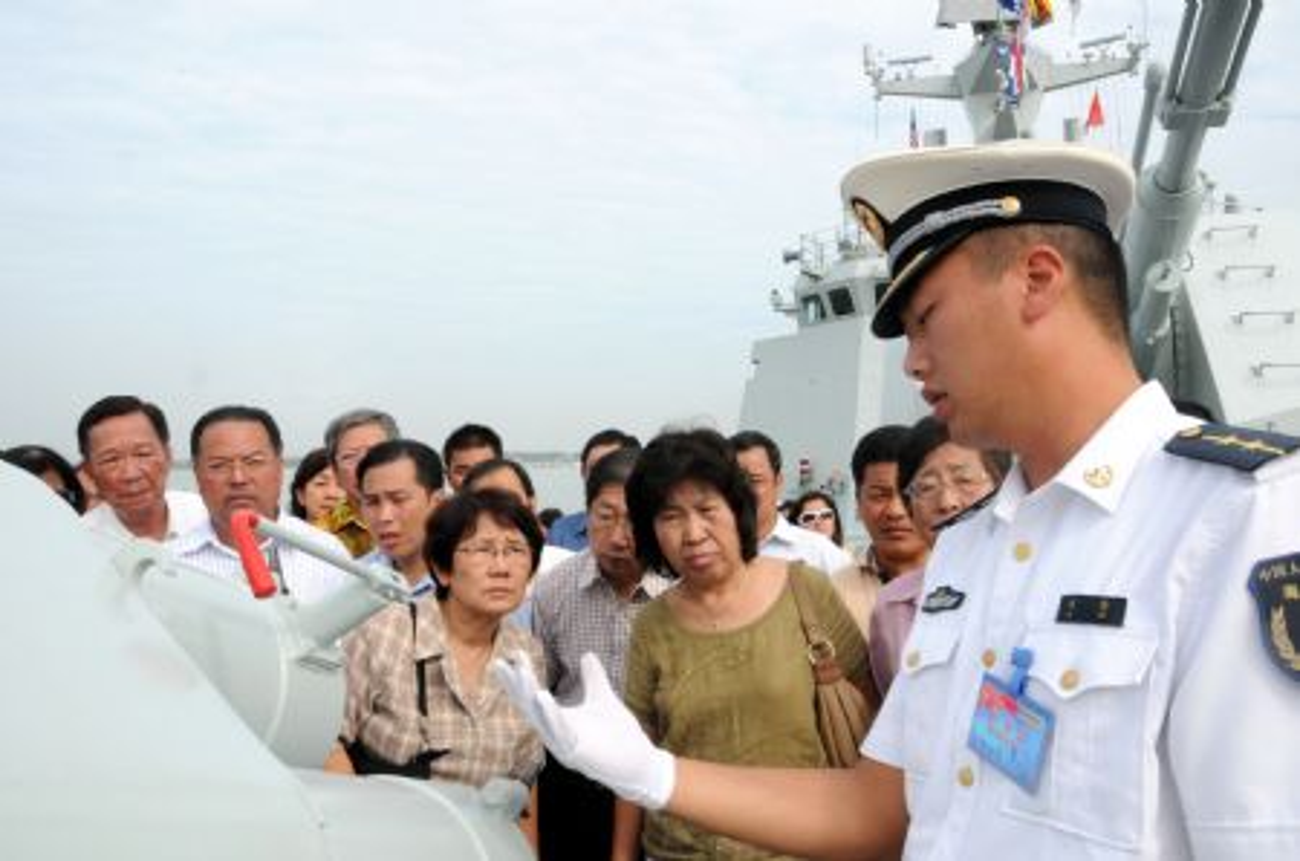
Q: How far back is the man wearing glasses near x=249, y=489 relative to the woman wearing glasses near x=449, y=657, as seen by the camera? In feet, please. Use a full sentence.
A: The difference in camera distance, the man wearing glasses near x=249, y=489 minus the woman wearing glasses near x=449, y=657, is 2.6 ft.
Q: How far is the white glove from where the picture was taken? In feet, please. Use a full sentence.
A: The estimated depth of the white glove from the camera is 6.3 ft.
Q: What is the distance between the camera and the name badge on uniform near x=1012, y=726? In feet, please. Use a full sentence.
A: Along the camera's viewing axis, the name badge on uniform near x=1012, y=726 is 5.6 ft out.
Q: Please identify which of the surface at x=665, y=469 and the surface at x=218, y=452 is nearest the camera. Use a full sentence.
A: Of the surface at x=665, y=469 and the surface at x=218, y=452, nearest the camera position is the surface at x=665, y=469.
